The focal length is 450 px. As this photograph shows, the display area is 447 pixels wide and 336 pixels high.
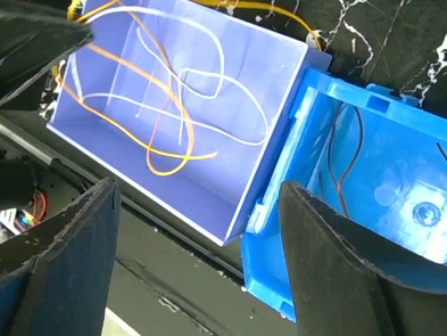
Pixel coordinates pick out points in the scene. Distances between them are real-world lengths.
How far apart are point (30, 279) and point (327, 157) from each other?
0.330 metres

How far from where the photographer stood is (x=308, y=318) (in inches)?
4.47

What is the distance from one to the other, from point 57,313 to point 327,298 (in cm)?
5.5

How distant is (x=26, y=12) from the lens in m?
0.260

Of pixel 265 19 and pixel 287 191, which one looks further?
pixel 265 19

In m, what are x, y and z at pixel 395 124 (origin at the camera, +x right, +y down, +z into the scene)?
(0.134, -0.034, 0.352)

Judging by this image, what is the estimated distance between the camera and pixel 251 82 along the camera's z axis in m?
0.405

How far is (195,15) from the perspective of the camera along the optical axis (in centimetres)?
42.5

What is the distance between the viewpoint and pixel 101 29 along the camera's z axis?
0.434 m

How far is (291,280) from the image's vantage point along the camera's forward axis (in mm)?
134

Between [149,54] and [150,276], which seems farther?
[150,276]

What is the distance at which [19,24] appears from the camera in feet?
0.844

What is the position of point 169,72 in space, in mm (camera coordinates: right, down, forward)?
(-55, -98, 448)

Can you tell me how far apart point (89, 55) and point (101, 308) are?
1.184 feet

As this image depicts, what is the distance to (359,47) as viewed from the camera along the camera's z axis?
36.1 centimetres

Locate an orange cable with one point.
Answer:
(189, 127)

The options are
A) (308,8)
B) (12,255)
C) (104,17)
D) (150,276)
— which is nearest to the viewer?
(12,255)

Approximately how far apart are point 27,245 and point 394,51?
330 mm
